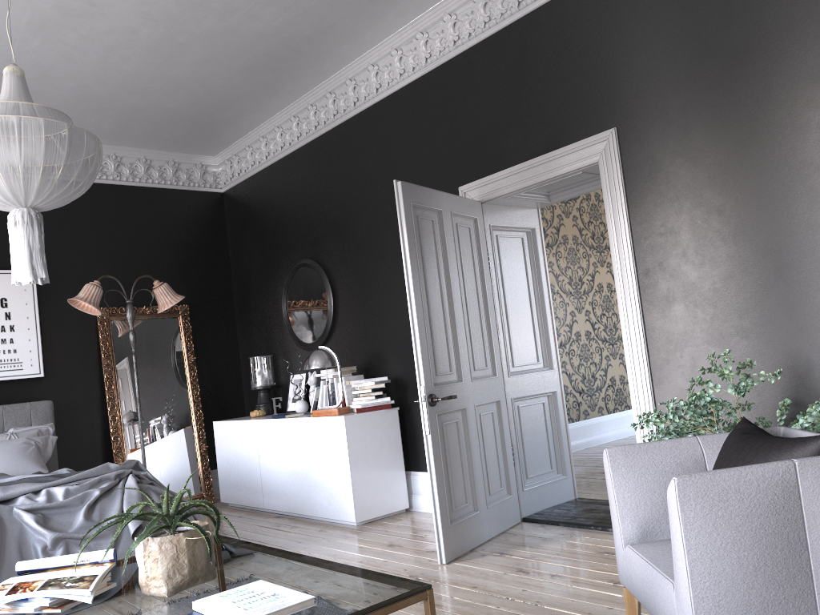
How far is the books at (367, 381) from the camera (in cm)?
603.2
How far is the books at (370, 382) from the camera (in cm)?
605.1
